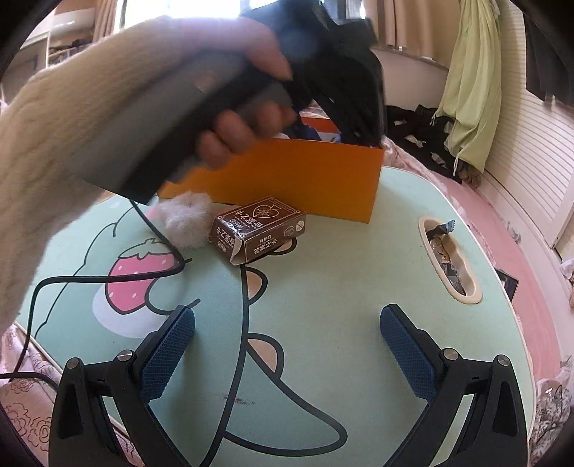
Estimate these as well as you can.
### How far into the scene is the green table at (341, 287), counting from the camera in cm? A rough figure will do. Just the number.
13

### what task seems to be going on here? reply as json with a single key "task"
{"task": "handling small items on a table next to an orange box"}

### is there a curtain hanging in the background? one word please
yes

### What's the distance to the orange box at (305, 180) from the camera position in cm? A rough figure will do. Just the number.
18

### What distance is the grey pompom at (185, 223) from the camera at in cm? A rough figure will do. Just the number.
16

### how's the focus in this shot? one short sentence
the table and the things on it are fairly sharp, but the hand and dark device up close are blurry.

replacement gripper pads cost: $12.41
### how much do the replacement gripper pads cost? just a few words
$12.41

